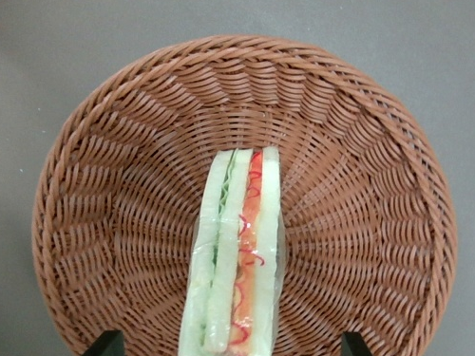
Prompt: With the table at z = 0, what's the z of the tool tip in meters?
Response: The drop is 0.147 m.

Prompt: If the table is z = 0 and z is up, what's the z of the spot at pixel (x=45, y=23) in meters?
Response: Its height is 0.000 m.

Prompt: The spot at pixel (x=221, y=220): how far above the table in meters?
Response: Its height is 0.072 m.

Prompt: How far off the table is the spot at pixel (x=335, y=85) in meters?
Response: It's 0.050 m up.

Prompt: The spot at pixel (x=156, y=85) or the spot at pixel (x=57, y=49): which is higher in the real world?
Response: It's the spot at pixel (x=156, y=85).

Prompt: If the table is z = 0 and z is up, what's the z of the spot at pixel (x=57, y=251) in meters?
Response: It's 0.045 m up.

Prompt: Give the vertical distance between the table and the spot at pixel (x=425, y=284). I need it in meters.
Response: It's 0.050 m up.

